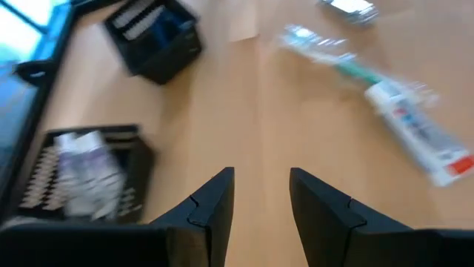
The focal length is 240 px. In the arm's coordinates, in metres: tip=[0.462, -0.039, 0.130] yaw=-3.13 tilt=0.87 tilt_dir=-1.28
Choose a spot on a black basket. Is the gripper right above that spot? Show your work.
Black basket: at (150, 27)
Where the gripper would land: (294, 218)
Offset right in the picture ≈ -0.197 m
Offset up in the picture ≈ 0.302 m
Picture right, in the arm's axes = (cos(yaw), sin(yaw)) = (cos(-3.13), sin(-3.13)) = (-1.000, -0.012)
Picture up, in the arm's axes = (-sin(yaw), cos(yaw)) = (0.012, -1.000)
Move = offset right × picture right + offset up × picture up = -0.197 × (-1.000, -0.012) + 0.302 × (0.012, -1.000) = (0.201, -0.300) m
New position = tip + move = (0.462, -0.039) + (0.201, -0.300) = (0.663, -0.339) m
Distance to move = √(0.201² + (-0.300)²) = 0.361 m
Lined up (within 0.02 m)? 0.361 ≥ 0.02, so no
